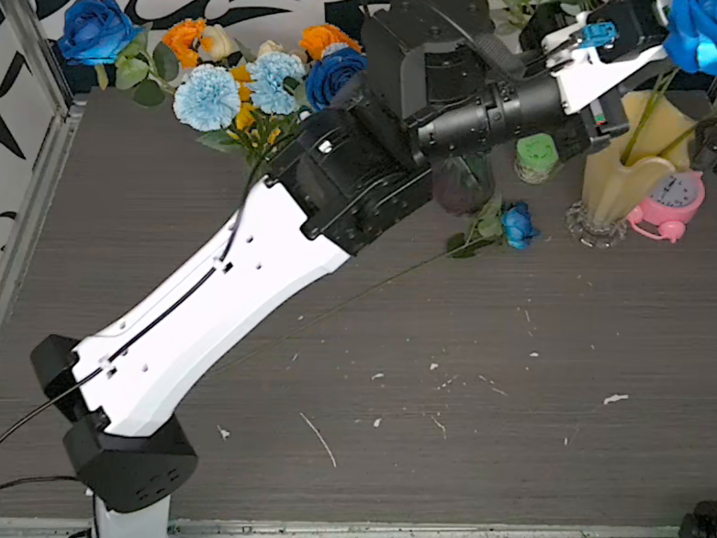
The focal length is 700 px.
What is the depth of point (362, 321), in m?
0.95
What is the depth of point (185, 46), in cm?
81.2
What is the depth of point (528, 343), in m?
0.94
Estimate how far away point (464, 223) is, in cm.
106.0
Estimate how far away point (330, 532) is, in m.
0.81
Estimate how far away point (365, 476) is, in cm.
83.9
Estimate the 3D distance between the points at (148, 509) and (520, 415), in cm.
53.0
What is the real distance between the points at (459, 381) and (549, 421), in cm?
12.1
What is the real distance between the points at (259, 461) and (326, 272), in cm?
51.6
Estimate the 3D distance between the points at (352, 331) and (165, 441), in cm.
49.2
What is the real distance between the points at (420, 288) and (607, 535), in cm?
37.6
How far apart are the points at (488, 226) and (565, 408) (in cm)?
26.9
